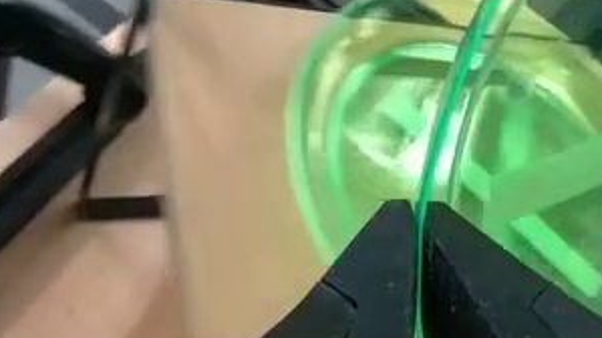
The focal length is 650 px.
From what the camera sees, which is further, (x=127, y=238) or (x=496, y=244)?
(x=127, y=238)

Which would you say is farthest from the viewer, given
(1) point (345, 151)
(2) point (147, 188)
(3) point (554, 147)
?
(2) point (147, 188)

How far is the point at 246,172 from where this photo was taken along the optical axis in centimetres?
18.1

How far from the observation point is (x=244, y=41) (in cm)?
20.3

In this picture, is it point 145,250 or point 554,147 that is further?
point 145,250

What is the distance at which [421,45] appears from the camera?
208 millimetres

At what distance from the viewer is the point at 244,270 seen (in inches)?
6.58

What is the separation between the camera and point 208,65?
19.3cm

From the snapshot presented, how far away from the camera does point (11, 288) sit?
0.290m

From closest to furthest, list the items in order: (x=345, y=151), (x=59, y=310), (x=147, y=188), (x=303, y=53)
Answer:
(x=345, y=151) < (x=303, y=53) < (x=59, y=310) < (x=147, y=188)

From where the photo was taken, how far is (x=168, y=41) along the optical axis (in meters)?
0.193

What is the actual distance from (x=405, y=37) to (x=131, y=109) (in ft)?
0.542

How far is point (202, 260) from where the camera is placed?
0.165 meters

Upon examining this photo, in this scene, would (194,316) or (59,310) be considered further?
(59,310)

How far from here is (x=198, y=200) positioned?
0.564ft

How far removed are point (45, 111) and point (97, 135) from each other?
0.025 meters

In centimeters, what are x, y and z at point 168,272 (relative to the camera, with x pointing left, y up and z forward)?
(6.1, -4.8, 31.7)

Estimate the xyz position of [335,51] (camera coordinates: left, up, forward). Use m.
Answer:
(-0.011, 0.036, 0.198)

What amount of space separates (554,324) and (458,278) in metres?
0.014

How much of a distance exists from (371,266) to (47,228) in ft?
0.847

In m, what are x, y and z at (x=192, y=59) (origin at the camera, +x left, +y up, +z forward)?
(0.031, 0.032, 0.193)

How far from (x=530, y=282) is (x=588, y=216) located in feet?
0.304

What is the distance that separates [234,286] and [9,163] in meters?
0.172
